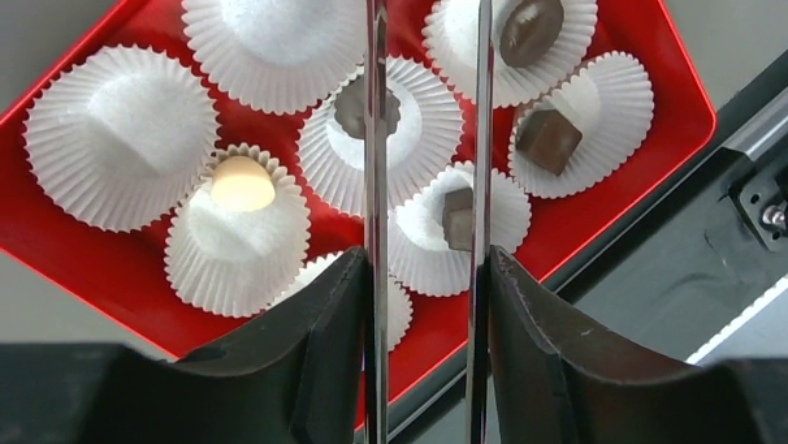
Say whether the chocolate at <533, 26> is left of the gripper. Return a boolean.
Answer:
False
Say whether the red tray at <113, 271> is left of the gripper. Return a boolean.
Answer:
True
how far ahead along the gripper direction is the red tray at <113, 271>
Answer:
It's 3.0cm.
